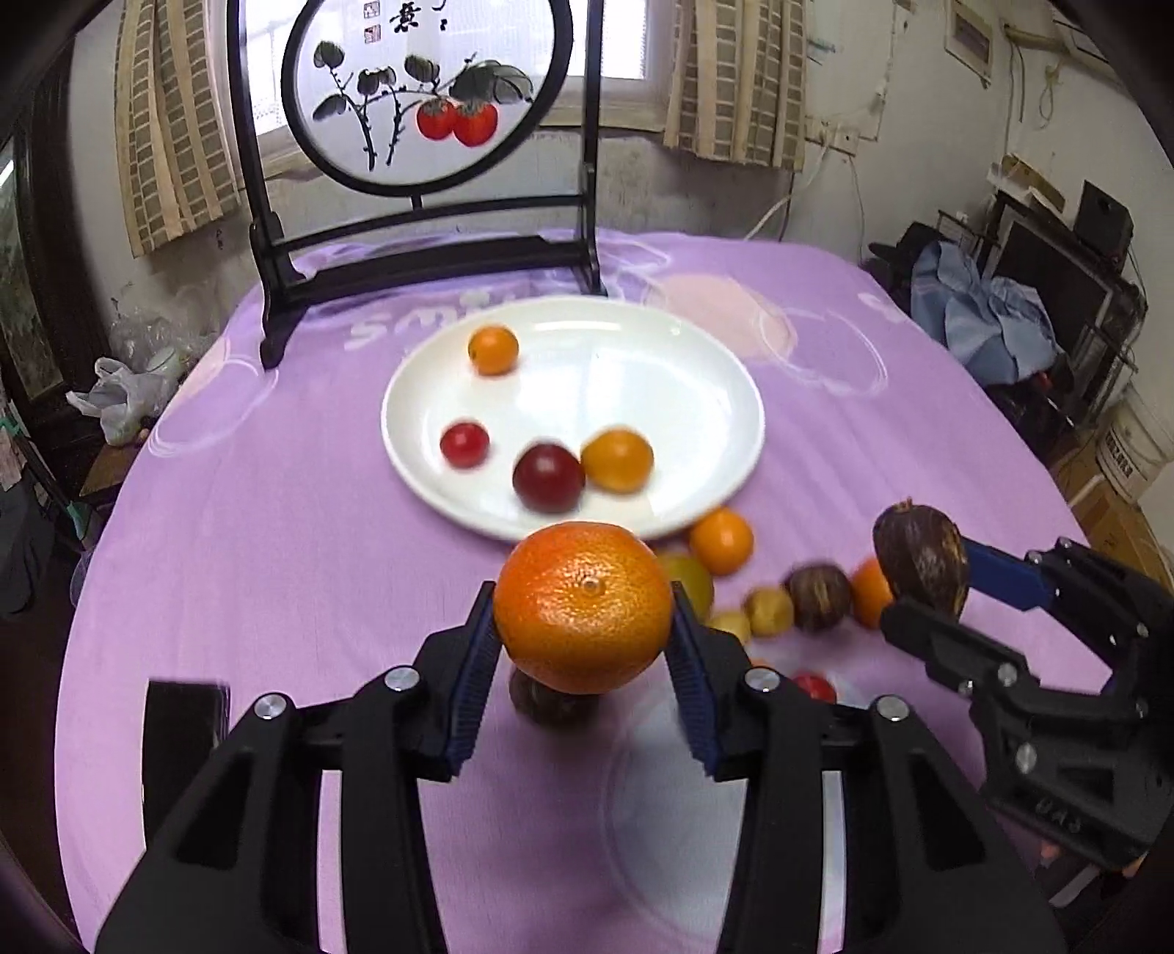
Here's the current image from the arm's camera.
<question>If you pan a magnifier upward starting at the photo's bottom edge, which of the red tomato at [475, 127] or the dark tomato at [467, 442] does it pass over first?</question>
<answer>The dark tomato.</answer>
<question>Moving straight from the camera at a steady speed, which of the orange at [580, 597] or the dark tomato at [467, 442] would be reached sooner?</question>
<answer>The orange.</answer>
